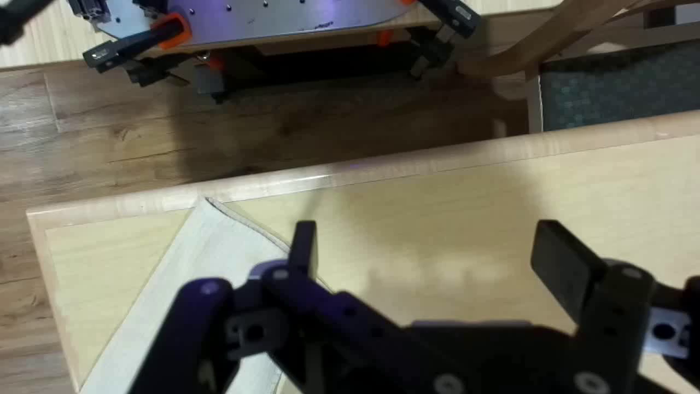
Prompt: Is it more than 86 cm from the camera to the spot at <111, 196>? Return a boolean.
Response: false

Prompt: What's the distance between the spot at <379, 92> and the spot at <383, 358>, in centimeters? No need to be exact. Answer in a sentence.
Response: The actual distance between the spot at <379, 92> and the spot at <383, 358> is close to 122 cm.

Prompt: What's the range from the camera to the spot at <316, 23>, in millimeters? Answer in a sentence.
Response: Measured from the camera, the spot at <316, 23> is 444 mm away.

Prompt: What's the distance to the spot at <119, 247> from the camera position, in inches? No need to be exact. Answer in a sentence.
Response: In this image, the depth of the spot at <119, 247> is roughly 19 in.

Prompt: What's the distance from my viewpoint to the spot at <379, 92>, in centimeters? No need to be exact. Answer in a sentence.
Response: The distance from the camera to the spot at <379, 92> is 124 cm.

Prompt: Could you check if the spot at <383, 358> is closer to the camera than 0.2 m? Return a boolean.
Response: true

